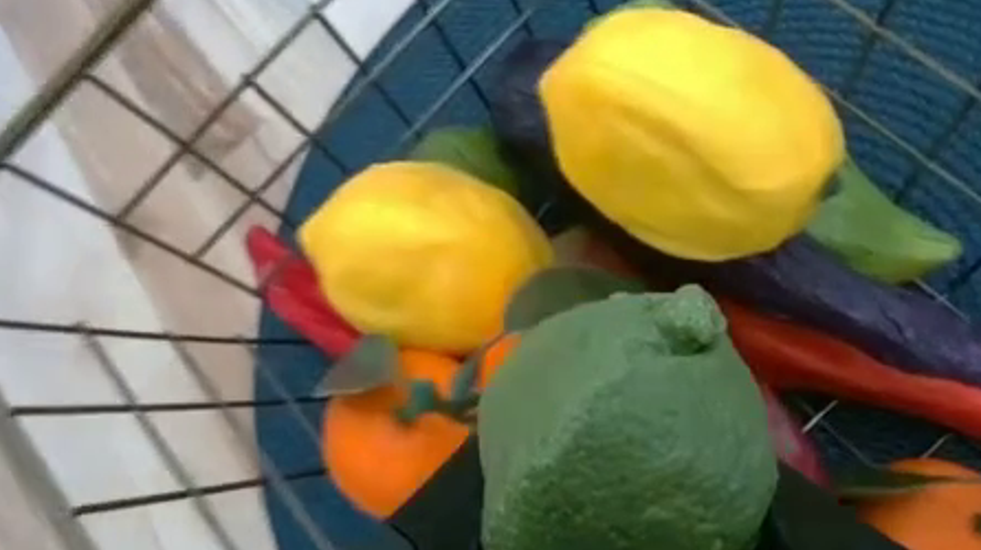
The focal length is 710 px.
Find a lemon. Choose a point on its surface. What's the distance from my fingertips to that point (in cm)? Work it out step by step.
Where the fingertips would meet: pixel (584, 466), depth: about 10.9 cm
Lemon: pixel (423, 243), depth: about 18.8 cm
Ahead = object depth - fingertip depth = 18.8 - 10.9 = 7.9 cm
Right of the fingertips: about -3.5 cm
Down from the fingertips: about -4.6 cm
Total distance = sqrt(ahead^2 + right^2 + down^2) = sqrt(7.9^2 + (-3.5)^2 + (-4.6)^2) = 9.8 cm
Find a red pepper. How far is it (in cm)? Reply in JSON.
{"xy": [287, 276], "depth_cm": 24.7}
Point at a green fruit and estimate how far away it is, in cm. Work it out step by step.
Pixel: (627, 460)
Edges: (485, 512), (769, 502)
Apparent span = sqrt((769 - 485)^2 + (512 - 502)^2) = 284 px
Actual span: about 3.1 cm
Depth = focal length * actual span / apparent span = 710 * 3.1 / 284 = 7.8 cm
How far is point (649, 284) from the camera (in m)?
0.189
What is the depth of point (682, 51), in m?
0.150
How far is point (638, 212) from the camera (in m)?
0.162
